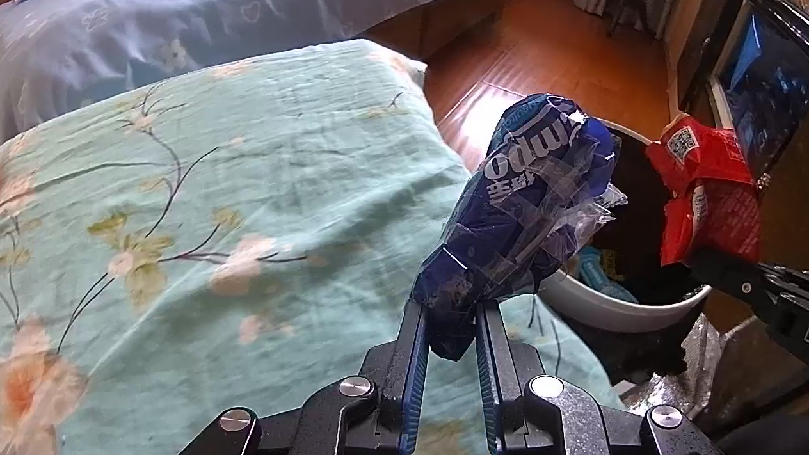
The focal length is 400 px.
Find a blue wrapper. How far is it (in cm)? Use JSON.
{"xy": [536, 200], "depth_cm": 12.1}
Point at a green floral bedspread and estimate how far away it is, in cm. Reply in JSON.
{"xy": [191, 246], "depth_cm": 18.6}
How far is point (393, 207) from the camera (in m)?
0.215
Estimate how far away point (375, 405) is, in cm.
7.3
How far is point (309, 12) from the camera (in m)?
0.593
